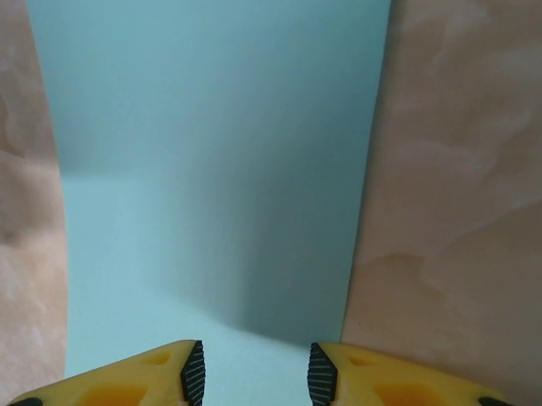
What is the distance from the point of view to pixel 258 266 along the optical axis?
92mm

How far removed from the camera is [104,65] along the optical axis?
10.1cm

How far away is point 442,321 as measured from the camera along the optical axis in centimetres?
7.4

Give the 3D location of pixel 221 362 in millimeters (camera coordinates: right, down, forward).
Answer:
(-14, 46, 109)

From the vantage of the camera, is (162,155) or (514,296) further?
(162,155)

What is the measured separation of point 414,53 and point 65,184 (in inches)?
4.42

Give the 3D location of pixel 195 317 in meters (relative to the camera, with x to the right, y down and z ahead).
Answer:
(-0.022, 0.033, 0.109)

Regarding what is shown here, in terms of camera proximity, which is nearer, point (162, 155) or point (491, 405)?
point (491, 405)

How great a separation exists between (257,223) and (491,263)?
0.155 feet

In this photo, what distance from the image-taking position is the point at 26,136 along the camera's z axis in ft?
0.42

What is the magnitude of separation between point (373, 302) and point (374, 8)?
0.182 feet

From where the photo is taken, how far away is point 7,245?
0.16m

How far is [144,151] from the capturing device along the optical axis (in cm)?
10.2

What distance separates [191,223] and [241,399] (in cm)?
5.4

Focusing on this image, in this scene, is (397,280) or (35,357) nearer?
(397,280)

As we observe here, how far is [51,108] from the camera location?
0.12m

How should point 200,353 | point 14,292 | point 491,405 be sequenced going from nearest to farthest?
point 491,405
point 200,353
point 14,292

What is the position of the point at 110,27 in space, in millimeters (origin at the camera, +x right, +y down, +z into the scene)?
(-40, -44, 96)

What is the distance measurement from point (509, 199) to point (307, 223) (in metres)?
0.04

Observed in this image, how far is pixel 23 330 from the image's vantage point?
0.581 ft

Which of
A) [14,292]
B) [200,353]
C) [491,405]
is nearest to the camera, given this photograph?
[491,405]

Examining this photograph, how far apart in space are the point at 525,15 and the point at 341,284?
2.20 inches

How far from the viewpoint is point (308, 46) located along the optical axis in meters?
0.07
